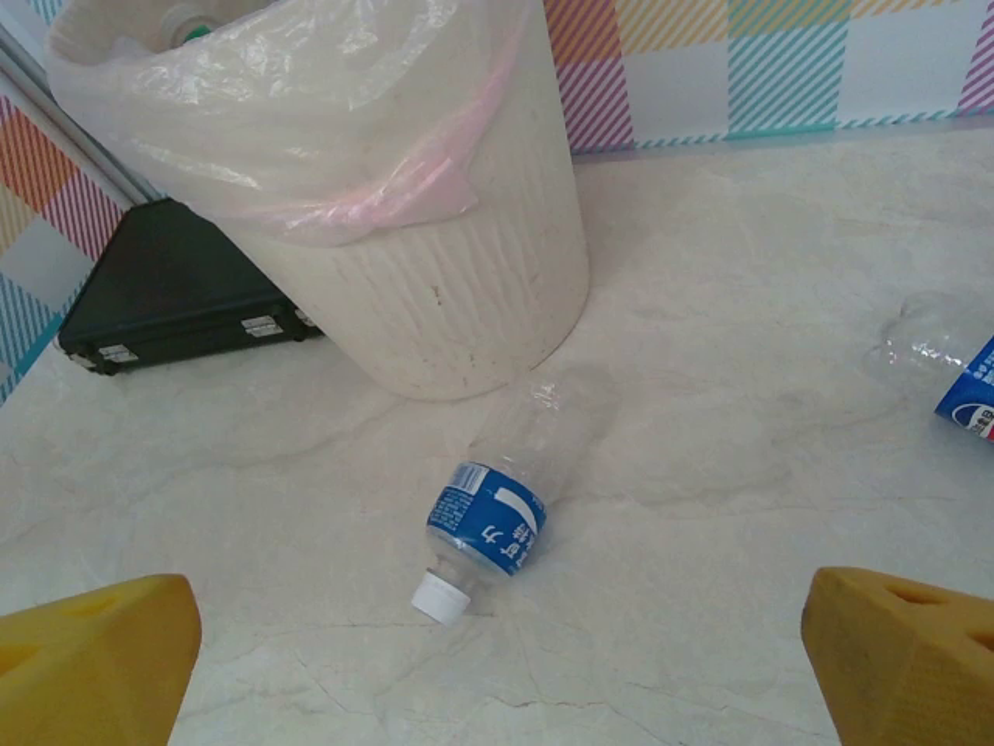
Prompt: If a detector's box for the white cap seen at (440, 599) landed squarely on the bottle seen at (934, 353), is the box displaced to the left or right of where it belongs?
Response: Right

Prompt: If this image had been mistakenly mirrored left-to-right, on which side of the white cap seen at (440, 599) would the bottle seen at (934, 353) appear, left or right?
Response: Left

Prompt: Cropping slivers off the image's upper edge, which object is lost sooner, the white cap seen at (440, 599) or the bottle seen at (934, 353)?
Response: The bottle

